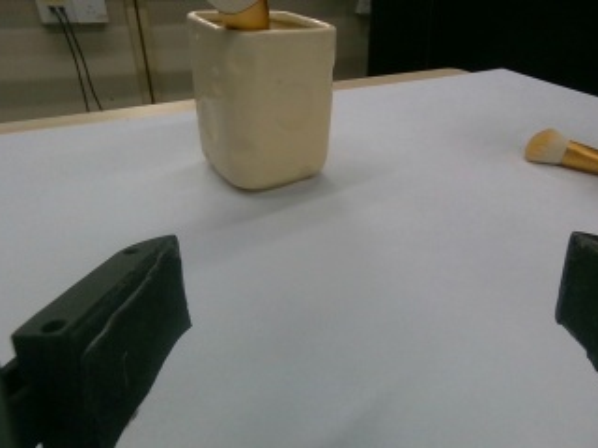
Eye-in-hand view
(1) So how much further back is the point at <578, 43> than the point at <567, 336>, then?
[A] 0.793 meters
[B] 1.579 meters
Solution: [A]
(2) At what distance from the camera does the point at <526, 47> appear?
[A] 1.121 meters
[B] 0.389 meters
[C] 0.660 meters
[D] 1.905 meters
Solution: [A]
(3) Estimate depth: the point at <496, 45>.
[A] 0.675 meters
[B] 1.210 meters
[C] 2.171 meters
Solution: [B]
(4) Verify: the point at <47, 28> has smaller depth from the camera than the point at <447, 79>.
[A] Yes
[B] No
Solution: [B]
(5) The point at <83, 84>: less than 3 meters from camera?
[A] No
[B] Yes
Solution: [B]
(6) In the actual world, the point at <567, 336> is how far from the point at <47, 28>?
[A] 3.054 meters
[B] 0.696 meters
[C] 0.332 meters
[D] 1.458 meters
Solution: [D]
